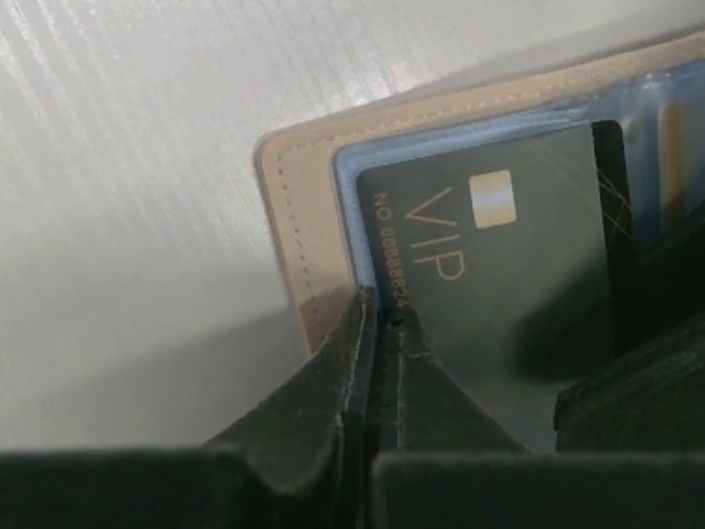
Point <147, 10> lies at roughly 12.5 cm from the camera.
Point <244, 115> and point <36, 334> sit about 5.2 cm from each other.
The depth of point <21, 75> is 12.0 cm.
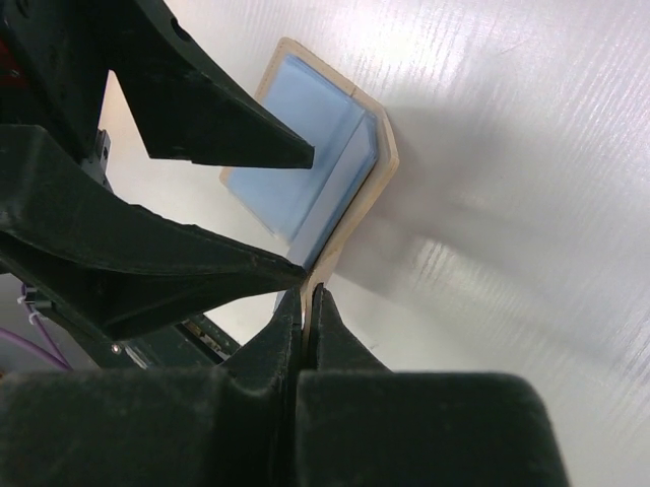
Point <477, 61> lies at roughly 18.0 cm from the camera.
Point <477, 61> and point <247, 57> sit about 14.5 cm from each other.
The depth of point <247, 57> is 25.3 cm.
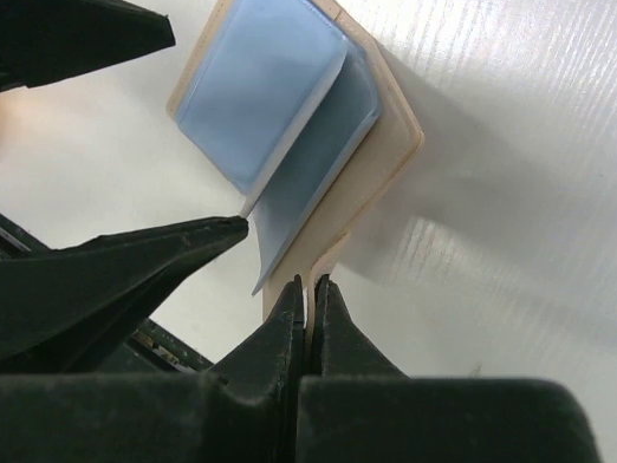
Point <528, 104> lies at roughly 16.7 cm from the camera.
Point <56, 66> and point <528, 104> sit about 17.6 cm from each other.
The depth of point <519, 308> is 18.4 cm.
